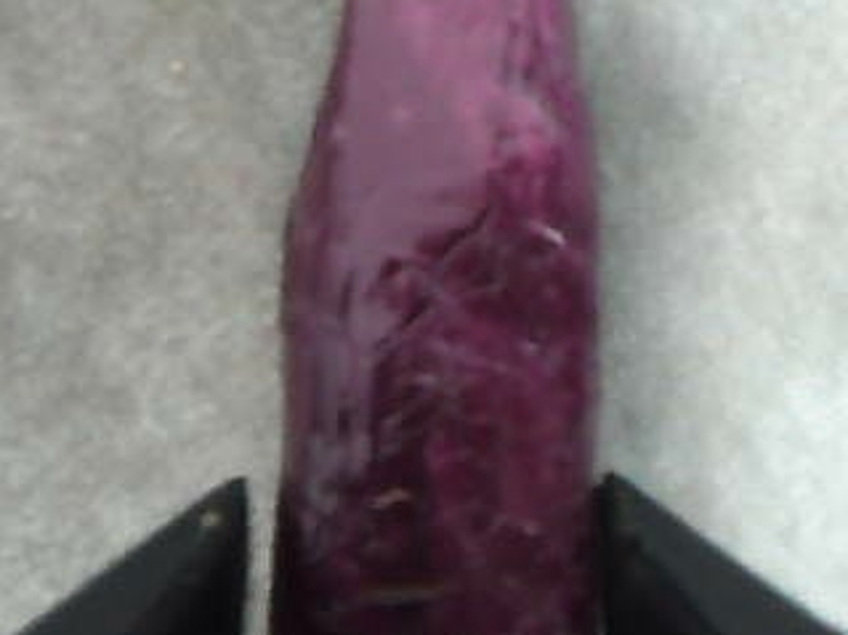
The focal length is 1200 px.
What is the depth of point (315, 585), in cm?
10.9
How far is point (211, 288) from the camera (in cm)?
15.5
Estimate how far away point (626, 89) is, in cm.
15.5
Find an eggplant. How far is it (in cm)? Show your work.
Position in the image: (439, 296)
Edges: (283, 271), (594, 271)
Apparent size = 594 - 283 = 311 px
Real size ≈ 2.9 cm
Distance = focal length × real size / apparent size = 1200 × 2.9 / 311 = 11.2 cm
